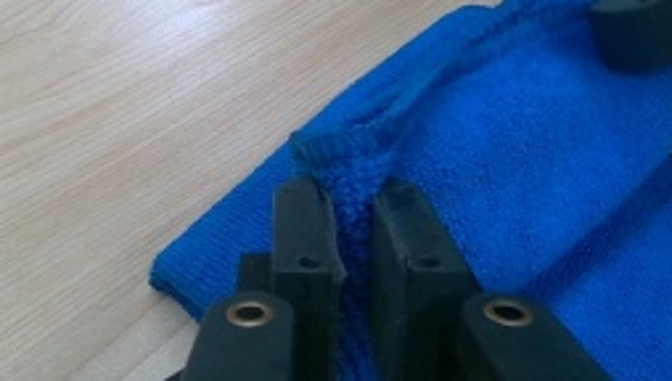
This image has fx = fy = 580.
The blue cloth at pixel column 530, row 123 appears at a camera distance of 0.148 m.
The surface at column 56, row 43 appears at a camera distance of 0.229 m.
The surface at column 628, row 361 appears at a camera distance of 0.160 m.
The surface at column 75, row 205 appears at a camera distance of 0.185 m.
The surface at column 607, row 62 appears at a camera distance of 0.160 m.
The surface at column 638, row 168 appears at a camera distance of 0.160 m.
